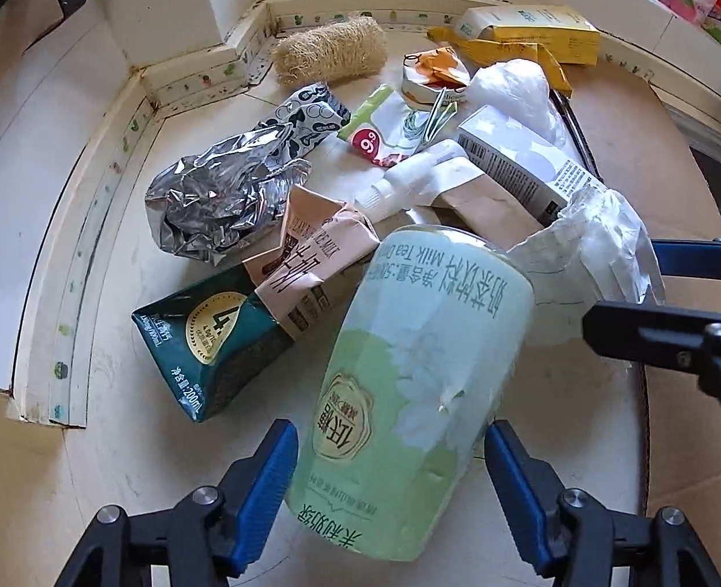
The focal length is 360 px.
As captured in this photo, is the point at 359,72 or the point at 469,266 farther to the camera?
the point at 359,72

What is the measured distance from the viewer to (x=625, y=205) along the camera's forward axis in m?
0.115

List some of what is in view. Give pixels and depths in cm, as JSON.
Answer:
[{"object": "red price sticker", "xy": [368, 142], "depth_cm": 19.8}, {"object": "milk tea cup", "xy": [418, 391], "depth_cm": 9.4}, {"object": "cream countertop", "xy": [110, 331], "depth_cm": 17.2}]

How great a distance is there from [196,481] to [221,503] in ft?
0.316

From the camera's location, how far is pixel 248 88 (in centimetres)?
24.4

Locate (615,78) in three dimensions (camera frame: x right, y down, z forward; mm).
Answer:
(255, -237, 248)

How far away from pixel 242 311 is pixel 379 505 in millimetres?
85

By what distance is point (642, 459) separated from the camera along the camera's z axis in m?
0.130

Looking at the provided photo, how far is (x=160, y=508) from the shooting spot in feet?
0.445

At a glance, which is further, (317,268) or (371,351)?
(317,268)

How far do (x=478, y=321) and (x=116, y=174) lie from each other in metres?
0.264

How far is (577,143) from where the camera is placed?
21.0 centimetres

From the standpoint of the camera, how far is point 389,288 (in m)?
0.108

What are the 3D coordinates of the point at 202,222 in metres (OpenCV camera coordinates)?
(-0.074, -0.035, 0.155)

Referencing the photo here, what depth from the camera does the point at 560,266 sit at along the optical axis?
114 mm

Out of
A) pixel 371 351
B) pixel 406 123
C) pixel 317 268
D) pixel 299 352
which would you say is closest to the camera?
pixel 371 351

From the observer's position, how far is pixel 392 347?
0.326 feet

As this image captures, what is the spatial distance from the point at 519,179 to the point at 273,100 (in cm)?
18.4
